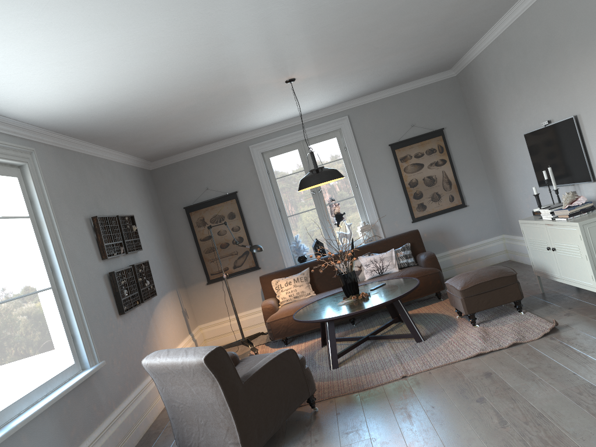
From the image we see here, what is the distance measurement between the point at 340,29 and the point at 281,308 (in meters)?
3.34

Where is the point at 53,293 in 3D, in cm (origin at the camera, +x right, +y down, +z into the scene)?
(-185, 56, 390)

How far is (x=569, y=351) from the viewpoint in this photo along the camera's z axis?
3547 mm

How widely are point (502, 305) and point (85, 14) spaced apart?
4.36 m

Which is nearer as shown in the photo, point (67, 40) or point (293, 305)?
point (67, 40)

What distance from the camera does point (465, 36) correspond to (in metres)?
5.50

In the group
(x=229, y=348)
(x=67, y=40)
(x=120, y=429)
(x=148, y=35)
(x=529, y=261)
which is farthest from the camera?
(x=229, y=348)

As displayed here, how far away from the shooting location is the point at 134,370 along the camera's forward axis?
4797 mm

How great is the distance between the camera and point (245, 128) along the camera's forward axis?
6847 mm

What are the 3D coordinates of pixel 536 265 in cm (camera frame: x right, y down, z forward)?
(232, 44, 501)

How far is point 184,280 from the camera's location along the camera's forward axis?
23.9 feet

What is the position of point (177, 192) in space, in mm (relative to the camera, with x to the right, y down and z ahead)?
(-1700, -391, 7266)

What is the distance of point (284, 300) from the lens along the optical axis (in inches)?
251

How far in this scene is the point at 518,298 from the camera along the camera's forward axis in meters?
4.57

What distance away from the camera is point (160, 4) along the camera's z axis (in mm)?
2775

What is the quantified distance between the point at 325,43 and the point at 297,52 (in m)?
0.25

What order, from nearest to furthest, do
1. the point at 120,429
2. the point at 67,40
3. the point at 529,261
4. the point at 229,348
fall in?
the point at 67,40 → the point at 120,429 → the point at 529,261 → the point at 229,348

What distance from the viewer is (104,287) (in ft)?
15.4

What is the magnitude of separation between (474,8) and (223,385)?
3791 mm

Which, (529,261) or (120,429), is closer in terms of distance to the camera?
(120,429)

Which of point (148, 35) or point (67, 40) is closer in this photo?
point (67, 40)

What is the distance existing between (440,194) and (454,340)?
3.08 m

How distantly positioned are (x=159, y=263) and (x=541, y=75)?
474 centimetres
